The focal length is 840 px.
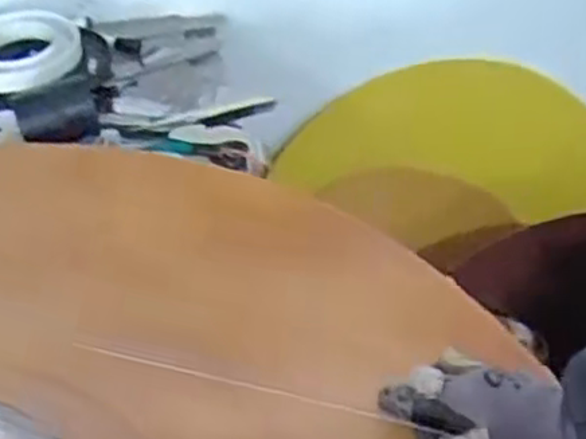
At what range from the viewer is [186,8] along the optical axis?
1.123 metres

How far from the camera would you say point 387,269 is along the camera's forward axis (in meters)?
0.704

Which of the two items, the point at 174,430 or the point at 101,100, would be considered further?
the point at 101,100

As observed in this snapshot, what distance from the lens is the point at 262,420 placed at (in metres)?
0.581

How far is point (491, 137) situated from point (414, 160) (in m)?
0.135

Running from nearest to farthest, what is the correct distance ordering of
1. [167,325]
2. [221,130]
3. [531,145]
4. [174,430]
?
[174,430]
[167,325]
[221,130]
[531,145]

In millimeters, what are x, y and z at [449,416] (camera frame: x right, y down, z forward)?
(97, 122, 517)

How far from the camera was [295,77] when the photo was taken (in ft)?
4.575

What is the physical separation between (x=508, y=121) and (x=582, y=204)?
303 mm

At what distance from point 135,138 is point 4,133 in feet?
0.445

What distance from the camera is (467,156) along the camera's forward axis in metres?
1.450

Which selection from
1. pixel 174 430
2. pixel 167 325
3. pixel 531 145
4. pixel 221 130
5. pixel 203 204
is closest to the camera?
pixel 174 430

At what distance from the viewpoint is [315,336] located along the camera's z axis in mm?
661

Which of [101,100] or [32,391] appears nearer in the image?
[32,391]

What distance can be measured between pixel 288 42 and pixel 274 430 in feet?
2.722

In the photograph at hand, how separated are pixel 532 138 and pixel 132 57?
0.757m

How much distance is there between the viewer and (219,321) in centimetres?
64.5

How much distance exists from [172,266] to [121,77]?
381mm

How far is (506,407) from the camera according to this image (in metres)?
0.505

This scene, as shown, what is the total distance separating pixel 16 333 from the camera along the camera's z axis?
62.3 centimetres

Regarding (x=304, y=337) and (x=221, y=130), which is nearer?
(x=304, y=337)

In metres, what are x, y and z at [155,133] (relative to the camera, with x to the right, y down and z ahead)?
(-0.144, -0.090, 0.874)

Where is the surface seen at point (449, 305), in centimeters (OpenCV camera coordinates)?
(13.1, 7.2, 70.1)
